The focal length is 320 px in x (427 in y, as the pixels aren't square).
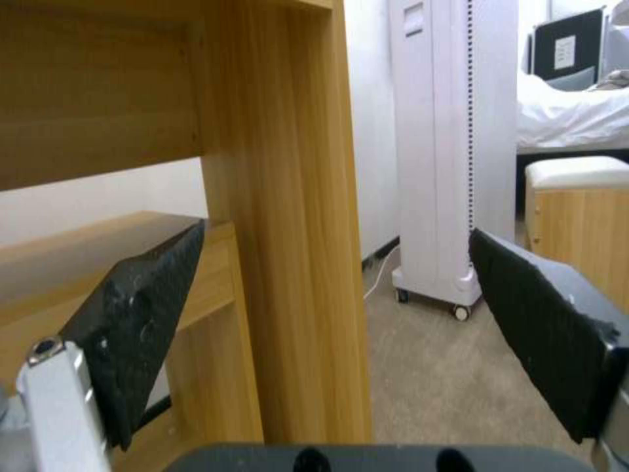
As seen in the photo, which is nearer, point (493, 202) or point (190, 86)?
point (190, 86)

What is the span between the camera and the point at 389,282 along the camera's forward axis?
4.990ft

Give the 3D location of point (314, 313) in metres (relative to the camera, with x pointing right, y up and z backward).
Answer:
(0.001, -0.090, -0.518)

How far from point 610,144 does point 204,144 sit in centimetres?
208.3

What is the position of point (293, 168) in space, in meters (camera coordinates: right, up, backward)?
(-0.032, 0.079, -0.484)

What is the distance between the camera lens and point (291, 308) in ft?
1.82

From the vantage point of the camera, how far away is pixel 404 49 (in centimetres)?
110.4

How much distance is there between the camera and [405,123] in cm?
115.8

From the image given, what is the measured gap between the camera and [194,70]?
0.62 meters

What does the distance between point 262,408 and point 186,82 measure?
531mm

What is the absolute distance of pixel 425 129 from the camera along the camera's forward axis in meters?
1.11

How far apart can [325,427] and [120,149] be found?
51.3 cm

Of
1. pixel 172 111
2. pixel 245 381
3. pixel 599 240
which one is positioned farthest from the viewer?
pixel 599 240

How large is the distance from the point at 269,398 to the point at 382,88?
138.1 centimetres

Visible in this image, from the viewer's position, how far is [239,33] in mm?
509

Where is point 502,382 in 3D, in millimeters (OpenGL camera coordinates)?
(514, -295, -863)

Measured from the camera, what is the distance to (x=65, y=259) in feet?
1.44

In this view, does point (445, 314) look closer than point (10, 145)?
No

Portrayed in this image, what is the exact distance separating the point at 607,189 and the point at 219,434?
3.185ft

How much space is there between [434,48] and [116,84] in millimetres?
920

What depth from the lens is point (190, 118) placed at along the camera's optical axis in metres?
0.63

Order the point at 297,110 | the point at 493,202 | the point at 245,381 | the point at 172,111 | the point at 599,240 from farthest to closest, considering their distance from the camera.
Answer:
the point at 493,202, the point at 599,240, the point at 172,111, the point at 245,381, the point at 297,110

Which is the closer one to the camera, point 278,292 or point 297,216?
point 297,216
